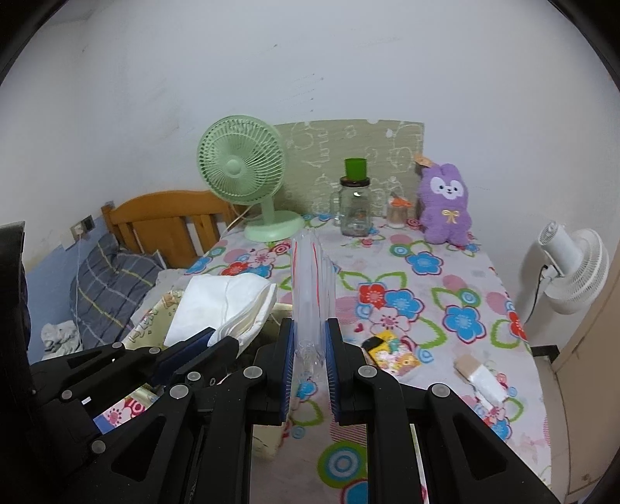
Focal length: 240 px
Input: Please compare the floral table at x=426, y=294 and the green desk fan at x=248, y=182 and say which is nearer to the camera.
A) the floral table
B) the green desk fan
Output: A
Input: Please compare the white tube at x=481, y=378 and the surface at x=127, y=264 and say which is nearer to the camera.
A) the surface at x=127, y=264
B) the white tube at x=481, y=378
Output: B
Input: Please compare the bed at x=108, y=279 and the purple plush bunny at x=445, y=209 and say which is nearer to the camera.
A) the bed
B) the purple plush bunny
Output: B
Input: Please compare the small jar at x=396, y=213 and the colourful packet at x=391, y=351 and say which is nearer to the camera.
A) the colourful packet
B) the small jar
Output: A
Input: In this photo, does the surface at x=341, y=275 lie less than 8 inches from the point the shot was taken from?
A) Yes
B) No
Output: B
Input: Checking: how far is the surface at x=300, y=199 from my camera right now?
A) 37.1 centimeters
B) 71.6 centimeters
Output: B
